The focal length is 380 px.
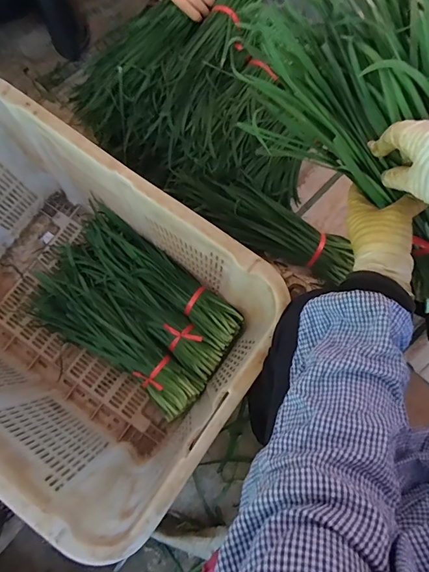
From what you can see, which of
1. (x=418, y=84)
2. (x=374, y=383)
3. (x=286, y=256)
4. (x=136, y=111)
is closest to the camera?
(x=374, y=383)

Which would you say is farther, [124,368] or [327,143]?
[124,368]

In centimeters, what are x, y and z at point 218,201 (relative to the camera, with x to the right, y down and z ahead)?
(0.9, -17.7, 79.9)

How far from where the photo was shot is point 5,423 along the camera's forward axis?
0.595 m

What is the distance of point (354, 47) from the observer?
38.5 cm

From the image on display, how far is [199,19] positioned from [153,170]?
0.317 metres

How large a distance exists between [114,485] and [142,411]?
0.651 feet

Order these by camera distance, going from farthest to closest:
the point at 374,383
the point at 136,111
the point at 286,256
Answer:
1. the point at 286,256
2. the point at 136,111
3. the point at 374,383

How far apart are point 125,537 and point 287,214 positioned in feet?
2.054

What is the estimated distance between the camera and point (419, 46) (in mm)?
380

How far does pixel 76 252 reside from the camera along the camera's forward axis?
825mm

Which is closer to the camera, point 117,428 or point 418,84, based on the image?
point 418,84

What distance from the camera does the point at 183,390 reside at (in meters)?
0.749

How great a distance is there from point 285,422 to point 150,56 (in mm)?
741

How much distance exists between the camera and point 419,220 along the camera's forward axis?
0.425 m

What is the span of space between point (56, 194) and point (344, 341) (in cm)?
75.4

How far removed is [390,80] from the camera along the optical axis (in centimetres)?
38.5

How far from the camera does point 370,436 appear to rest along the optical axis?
32.9 cm

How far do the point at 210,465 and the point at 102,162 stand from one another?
63.1 centimetres

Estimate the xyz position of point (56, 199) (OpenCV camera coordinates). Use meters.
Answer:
(-0.361, -0.197, 0.878)

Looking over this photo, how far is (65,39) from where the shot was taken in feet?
2.747

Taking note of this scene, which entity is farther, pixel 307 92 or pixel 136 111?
pixel 136 111

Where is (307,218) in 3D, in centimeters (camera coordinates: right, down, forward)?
(21.2, -15.4, 87.9)
